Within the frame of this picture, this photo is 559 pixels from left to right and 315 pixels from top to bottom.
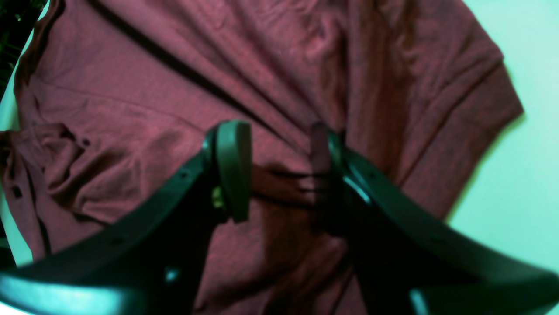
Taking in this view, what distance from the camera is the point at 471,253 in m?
0.05

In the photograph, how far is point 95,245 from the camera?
0.174ft
